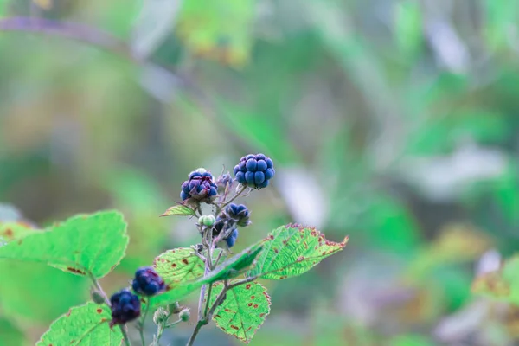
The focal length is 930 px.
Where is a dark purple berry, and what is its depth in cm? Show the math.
Position in the image: (124, 307)
Edges: (117, 323), (131, 292)
Apparent size = sqrt((131 - 117)^2 + (323 - 292)^2) = 34 px
Actual size ≈ 1.1 cm
Distance = focal length * actual size / apparent size = 930 * 1.1 / 34 = 30.1 cm
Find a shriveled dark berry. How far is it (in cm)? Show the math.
Position in the image: (199, 187)
Edges: (180, 193), (214, 183)
Apparent size = sqrt((214 - 180)^2 + (193 - 183)^2) = 35 px
Actual size ≈ 1.3 cm
Distance = focal length * actual size / apparent size = 930 * 1.3 / 35 = 34.5 cm
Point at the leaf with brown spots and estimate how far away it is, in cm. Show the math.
Position in the image: (293, 252)
Edges: (246, 273), (347, 237)
Apparent size = sqrt((347 - 246)^2 + (273 - 237)^2) = 107 px
Actual size ≈ 3.9 cm
Distance = focal length * actual size / apparent size = 930 * 3.9 / 107 = 33.9 cm
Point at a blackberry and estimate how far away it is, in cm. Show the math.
Position in the image: (254, 170)
Edges: (234, 173), (273, 169)
Apparent size = sqrt((273 - 234)^2 + (173 - 169)^2) = 39 px
Actual size ≈ 1.5 cm
Distance = focal length * actual size / apparent size = 930 * 1.5 / 39 = 35.8 cm
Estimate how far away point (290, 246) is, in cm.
34.0
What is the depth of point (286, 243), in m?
0.339
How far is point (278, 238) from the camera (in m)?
0.339
